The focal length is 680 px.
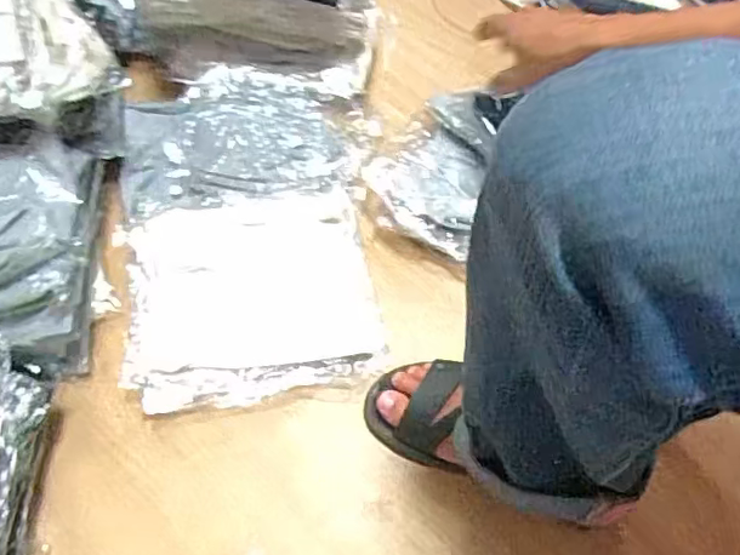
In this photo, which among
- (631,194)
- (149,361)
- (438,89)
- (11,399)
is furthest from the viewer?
(438,89)

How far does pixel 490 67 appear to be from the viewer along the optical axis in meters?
0.924

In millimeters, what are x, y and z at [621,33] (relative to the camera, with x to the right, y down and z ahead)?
(199, -193, 536)

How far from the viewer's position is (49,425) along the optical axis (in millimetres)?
676

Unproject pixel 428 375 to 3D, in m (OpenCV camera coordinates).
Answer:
(0.059, 0.098, 0.679)

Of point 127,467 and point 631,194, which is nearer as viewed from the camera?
point 631,194

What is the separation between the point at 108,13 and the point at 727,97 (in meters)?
0.779

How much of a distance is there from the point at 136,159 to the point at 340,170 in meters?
0.243

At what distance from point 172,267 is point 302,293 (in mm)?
138

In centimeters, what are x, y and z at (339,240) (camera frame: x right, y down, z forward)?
(-3.4, -4.0, 73.9)

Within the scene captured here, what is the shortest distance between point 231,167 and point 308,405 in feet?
0.931

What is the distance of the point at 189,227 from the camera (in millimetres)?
723

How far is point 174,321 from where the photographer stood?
68.7 centimetres

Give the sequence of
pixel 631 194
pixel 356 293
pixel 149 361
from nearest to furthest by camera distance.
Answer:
pixel 631 194
pixel 149 361
pixel 356 293

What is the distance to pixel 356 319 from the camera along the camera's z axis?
0.732m

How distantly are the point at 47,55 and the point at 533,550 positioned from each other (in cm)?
66.7

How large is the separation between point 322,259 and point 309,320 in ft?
0.222

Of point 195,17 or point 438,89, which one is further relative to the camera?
point 438,89

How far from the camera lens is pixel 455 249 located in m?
0.741

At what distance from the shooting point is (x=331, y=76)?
838 millimetres

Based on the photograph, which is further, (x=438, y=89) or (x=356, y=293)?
(x=438, y=89)

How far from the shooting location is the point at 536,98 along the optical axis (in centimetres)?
27.9

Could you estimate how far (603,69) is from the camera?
264 mm
